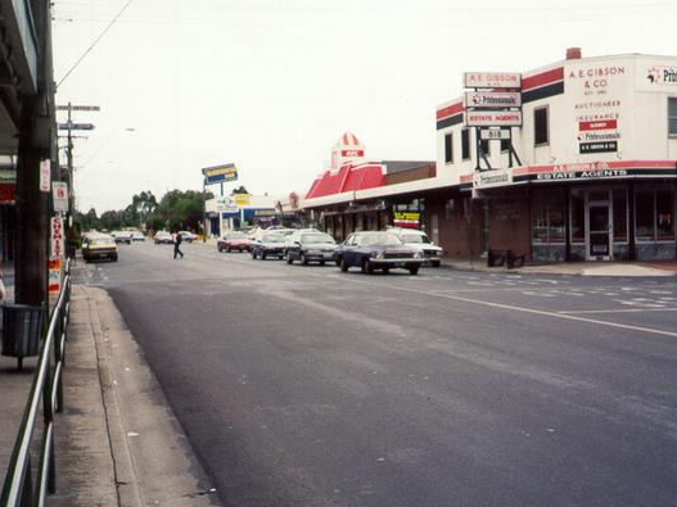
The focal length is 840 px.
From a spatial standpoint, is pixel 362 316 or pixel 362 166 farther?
pixel 362 166

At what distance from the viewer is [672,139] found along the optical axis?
3184 cm

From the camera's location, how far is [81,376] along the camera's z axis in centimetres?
996

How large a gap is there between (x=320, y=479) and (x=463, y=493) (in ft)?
3.38

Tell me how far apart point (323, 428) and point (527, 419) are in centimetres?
181

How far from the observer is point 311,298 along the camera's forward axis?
1959 centimetres

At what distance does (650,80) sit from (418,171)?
57.4 ft

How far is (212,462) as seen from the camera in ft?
21.2

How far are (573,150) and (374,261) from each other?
969cm

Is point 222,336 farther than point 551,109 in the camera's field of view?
No

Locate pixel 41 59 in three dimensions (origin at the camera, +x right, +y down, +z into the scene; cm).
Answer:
(-500, -327, 1430)

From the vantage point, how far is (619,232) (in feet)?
106

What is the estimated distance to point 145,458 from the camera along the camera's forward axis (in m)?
6.65

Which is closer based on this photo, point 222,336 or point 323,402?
point 323,402

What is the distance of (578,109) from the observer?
3247cm

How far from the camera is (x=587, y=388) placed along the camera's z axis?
28.4 ft

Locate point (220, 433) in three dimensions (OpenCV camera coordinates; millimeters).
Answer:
(-1016, 1548, 7285)

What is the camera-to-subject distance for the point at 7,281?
29.7 metres

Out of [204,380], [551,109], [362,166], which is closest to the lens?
[204,380]

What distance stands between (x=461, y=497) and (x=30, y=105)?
12252 millimetres

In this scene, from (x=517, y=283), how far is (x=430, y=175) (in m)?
21.9

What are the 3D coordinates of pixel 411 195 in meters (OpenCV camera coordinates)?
(4.07, -3.22, 46.58)

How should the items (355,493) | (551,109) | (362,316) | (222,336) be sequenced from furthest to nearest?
(551,109) > (362,316) > (222,336) > (355,493)
